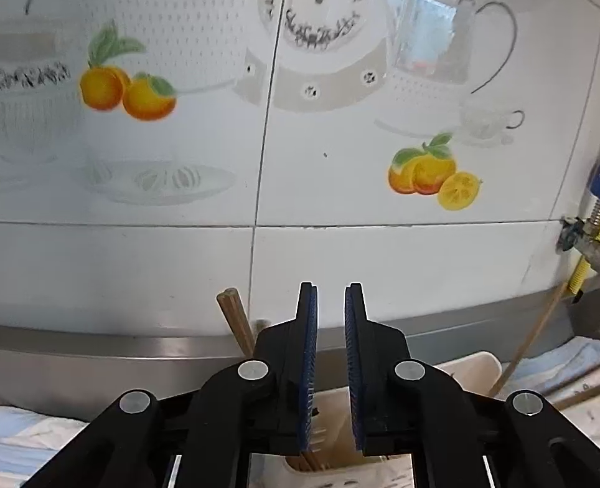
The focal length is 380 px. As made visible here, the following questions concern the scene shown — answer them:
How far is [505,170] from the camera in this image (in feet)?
1.045

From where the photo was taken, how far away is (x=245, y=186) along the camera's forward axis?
266mm

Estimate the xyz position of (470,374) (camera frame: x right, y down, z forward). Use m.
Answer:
(0.147, 0.119, 0.303)

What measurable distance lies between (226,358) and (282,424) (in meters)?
0.256

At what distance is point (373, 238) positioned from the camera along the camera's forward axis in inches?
12.55

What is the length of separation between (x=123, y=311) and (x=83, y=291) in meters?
0.039

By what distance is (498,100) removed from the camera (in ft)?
0.909

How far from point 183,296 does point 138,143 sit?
5.10 inches

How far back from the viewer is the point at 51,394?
0.293 meters

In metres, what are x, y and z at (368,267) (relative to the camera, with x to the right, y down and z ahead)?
(0.060, 0.021, 0.335)

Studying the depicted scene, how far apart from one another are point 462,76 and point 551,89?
0.380 feet

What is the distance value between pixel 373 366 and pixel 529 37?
1.044 feet

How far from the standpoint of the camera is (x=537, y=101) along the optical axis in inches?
11.30

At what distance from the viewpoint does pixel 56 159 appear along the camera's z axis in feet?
0.717

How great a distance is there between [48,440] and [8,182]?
248 millimetres

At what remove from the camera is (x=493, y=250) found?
14.63 inches

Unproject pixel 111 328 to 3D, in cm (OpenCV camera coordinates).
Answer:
(-16.5, 7.8, 30.4)

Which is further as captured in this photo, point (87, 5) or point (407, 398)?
point (87, 5)

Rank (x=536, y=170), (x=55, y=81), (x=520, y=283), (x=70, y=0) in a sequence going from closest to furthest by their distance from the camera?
1. (x=70, y=0)
2. (x=55, y=81)
3. (x=536, y=170)
4. (x=520, y=283)

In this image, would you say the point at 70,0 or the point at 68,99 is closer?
the point at 70,0

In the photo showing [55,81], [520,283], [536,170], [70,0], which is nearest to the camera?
[70,0]

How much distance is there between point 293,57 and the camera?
22.5cm

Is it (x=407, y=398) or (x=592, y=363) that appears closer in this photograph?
(x=407, y=398)
